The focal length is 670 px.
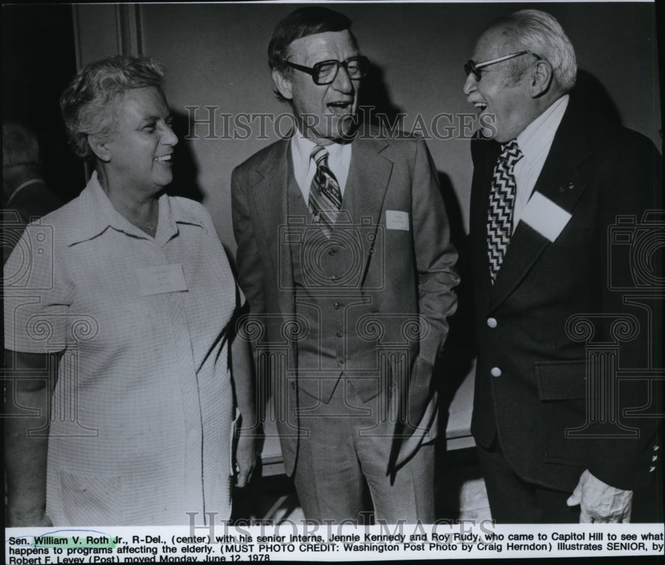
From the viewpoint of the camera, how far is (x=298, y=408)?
88.4 inches

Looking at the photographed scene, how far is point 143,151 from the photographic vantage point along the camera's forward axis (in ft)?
6.89

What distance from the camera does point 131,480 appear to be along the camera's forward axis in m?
2.16

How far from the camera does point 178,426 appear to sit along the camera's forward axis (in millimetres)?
2148

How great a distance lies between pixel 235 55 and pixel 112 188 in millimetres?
615

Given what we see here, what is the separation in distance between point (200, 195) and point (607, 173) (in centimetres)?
130

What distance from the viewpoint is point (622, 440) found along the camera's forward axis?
80.6 inches

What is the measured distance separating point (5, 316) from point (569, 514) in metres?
1.96

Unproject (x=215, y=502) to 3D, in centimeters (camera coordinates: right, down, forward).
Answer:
(-39, 73, 224)

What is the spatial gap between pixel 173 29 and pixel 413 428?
1560 mm

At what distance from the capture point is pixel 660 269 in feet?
7.55

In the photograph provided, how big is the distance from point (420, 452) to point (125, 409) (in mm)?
977

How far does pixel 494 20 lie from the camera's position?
2291 mm

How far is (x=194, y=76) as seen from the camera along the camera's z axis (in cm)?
225

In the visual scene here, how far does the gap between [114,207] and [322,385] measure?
0.87 m

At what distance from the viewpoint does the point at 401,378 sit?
2244 millimetres

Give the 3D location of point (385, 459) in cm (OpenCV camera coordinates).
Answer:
(17, 58, 220)

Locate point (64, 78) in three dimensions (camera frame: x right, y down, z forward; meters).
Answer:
(-0.88, -0.67, 2.20)
